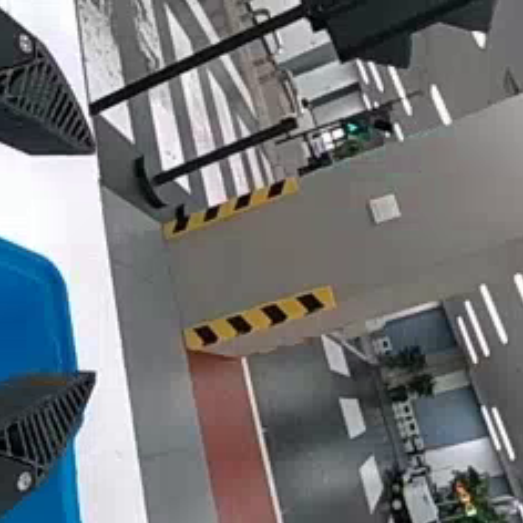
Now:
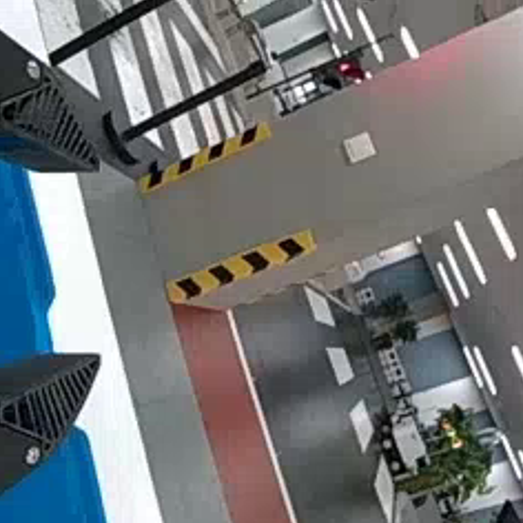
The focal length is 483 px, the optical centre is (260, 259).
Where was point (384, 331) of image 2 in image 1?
[400, 383]
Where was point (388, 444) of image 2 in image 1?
[398, 504]
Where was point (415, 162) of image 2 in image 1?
[440, 228]
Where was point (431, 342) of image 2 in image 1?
[447, 398]
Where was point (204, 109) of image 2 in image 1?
[235, 159]
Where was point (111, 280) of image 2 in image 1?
[130, 325]
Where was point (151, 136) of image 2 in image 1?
[181, 181]
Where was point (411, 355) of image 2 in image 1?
[426, 410]
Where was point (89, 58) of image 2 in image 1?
[128, 107]
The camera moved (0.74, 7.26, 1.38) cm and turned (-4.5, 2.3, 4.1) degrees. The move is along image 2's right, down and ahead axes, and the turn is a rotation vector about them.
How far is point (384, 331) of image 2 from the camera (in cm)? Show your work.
In image 1: (400, 383)
Lens distortion: small
Without the rotation = (400, 383) rotated by (4.5, -2.3, -4.1) degrees = (384, 333)
Disparity in y = 333 - 331 = 2 px, too small to triangulate
Depth ≈ 1205.9 cm
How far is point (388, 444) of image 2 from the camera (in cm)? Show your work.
In image 1: (398, 504)
Lens distortion: small
Without the rotation = (398, 504) rotated by (4.5, -2.3, -4.1) degrees = (388, 447)
Disparity in y = 447 - 444 = 3 px, too small to triangulate
Depth ≈ 862.2 cm
